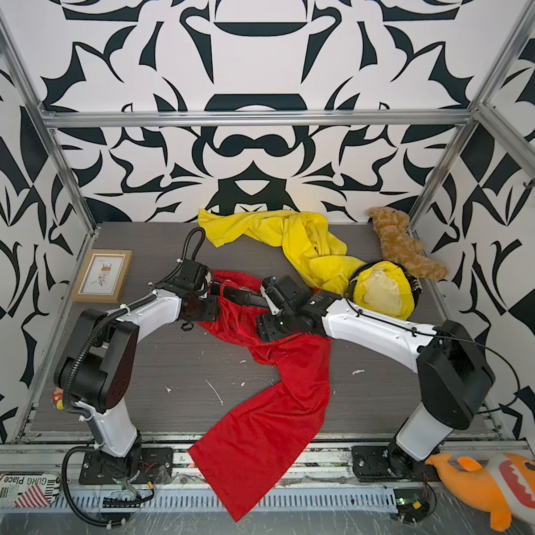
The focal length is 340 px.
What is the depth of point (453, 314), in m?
1.05
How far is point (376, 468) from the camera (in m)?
0.75
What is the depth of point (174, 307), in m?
0.66
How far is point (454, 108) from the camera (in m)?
0.94
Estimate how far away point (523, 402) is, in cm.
79.5
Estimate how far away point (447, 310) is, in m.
1.07
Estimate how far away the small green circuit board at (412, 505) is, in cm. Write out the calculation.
Opposite edges: (396, 506), (429, 504)
Actual span ~ 6.7 cm
Span in the image = sqrt((429 - 396)**2 + (506 - 504)**2) = 33 px
Distance from the camera = focal length * actual span / span in the image = 340 * 6.7 / 33 = 69.0 cm
